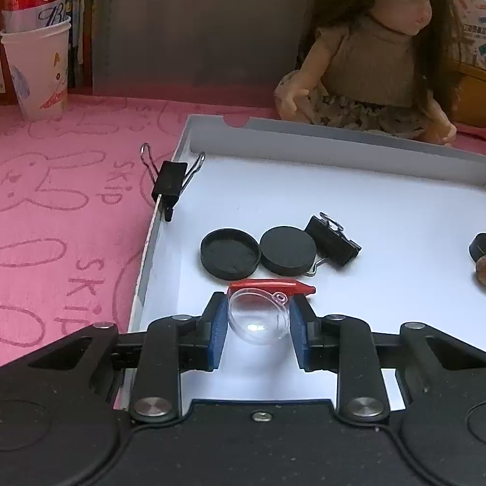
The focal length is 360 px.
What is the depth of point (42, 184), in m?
0.24
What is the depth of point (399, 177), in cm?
30.7
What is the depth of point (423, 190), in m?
0.30
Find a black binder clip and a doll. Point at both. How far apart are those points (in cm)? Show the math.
Black binder clip: pixel (326, 231), depth ≈ 21.6 cm
Doll: pixel (382, 34), depth ≈ 30.2 cm
Offset in the image plane ≈ 19.7 cm
Depth offset = 30.2 - 21.6 = 8.6 cm
Distance = √(offset in the image plane² + depth offset²) = √(19.7² + 8.6²) = 21.5 cm
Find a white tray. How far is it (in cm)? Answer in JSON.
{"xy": [414, 204], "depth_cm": 28.0}
